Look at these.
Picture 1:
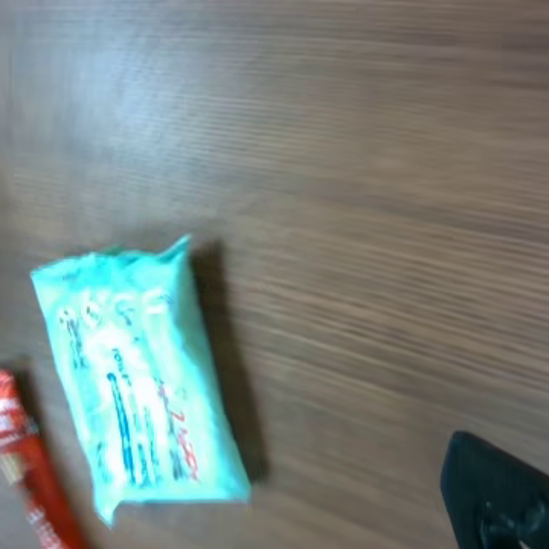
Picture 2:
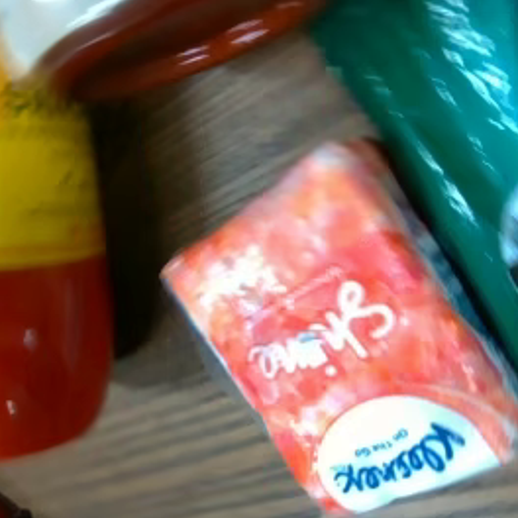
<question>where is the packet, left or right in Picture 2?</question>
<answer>Right.</answer>
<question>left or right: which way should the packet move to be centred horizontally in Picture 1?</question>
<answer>Right.</answer>
